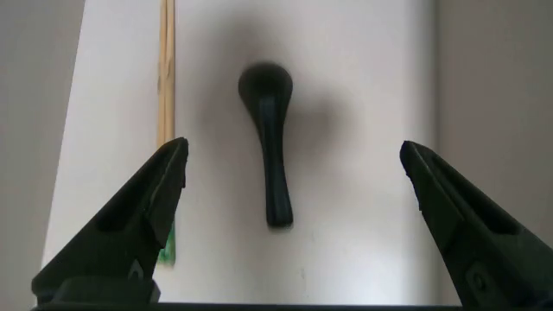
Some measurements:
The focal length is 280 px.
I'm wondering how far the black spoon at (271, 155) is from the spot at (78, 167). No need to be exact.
Somewhere around 17 centimetres.
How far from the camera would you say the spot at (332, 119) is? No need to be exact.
It's about 25 centimetres away.
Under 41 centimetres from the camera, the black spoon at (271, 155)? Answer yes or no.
Yes
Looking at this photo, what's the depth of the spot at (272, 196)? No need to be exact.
24 centimetres, roughly.
